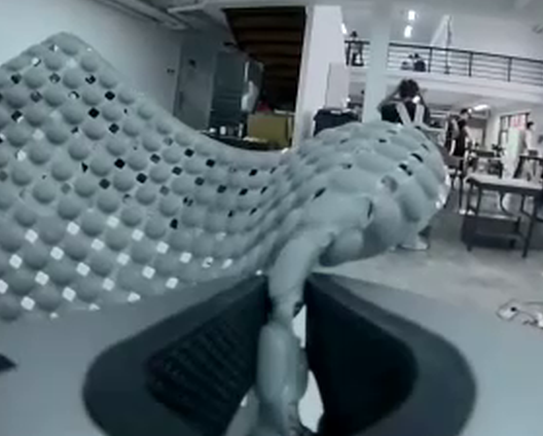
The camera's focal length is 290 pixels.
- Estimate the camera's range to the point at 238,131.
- 356.8 centimeters
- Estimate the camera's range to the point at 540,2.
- 178.5 centimeters
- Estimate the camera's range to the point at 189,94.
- 457.7 centimeters
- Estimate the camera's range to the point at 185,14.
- 351.2 centimeters
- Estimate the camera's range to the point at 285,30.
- 349.5 centimeters
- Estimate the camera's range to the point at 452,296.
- 201.0 centimeters
